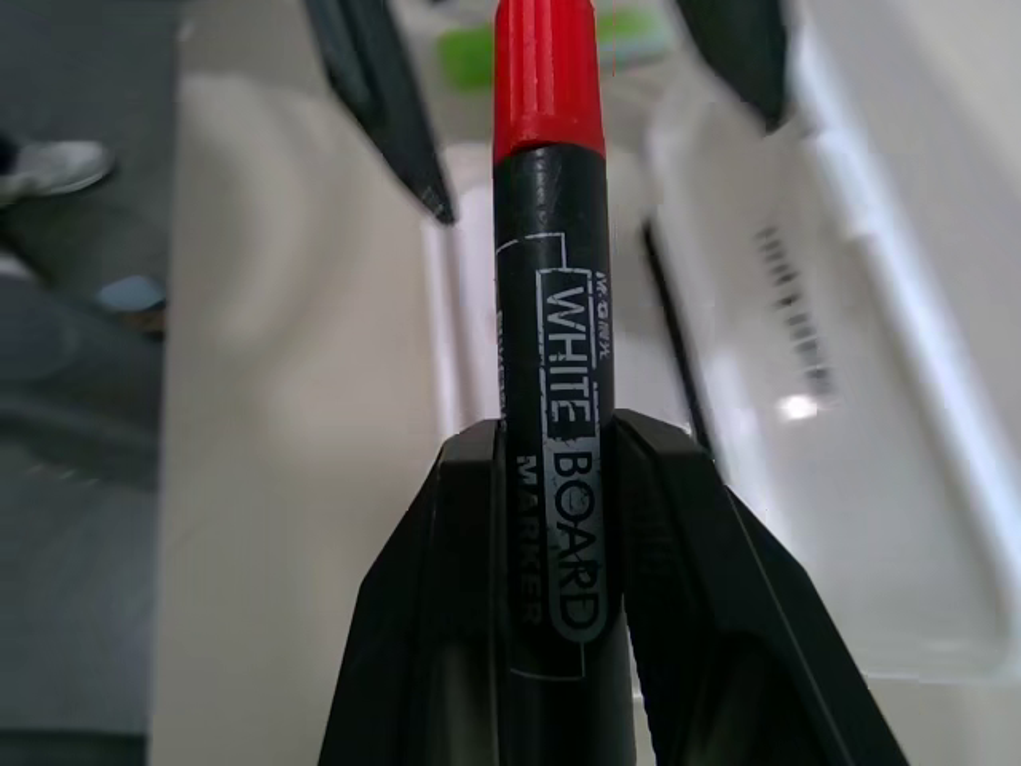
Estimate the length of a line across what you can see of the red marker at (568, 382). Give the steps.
Physical size ≈ 1.6 cm
Edges: (501, 386), (611, 380)
Size in the image = sqrt((611 - 501)^2 + (386 - 380)^2) = 110 px
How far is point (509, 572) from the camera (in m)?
0.08
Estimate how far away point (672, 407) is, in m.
0.23
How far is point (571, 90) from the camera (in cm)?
9.5
